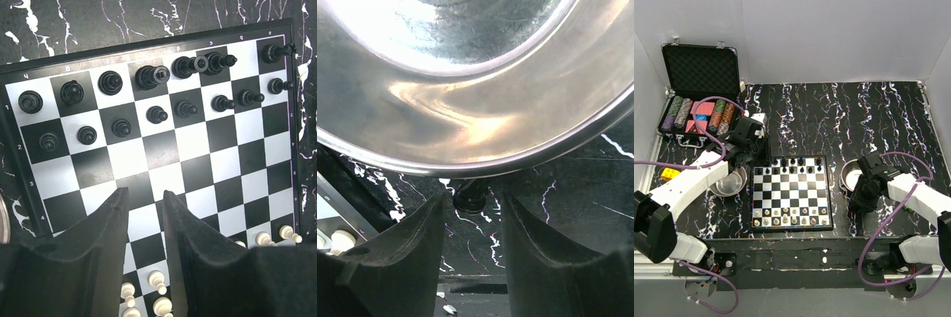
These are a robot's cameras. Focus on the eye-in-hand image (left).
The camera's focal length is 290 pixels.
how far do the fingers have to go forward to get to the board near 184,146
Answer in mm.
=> That'd be 101 mm.
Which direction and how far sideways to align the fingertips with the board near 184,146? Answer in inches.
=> Just about 1.4 in right.
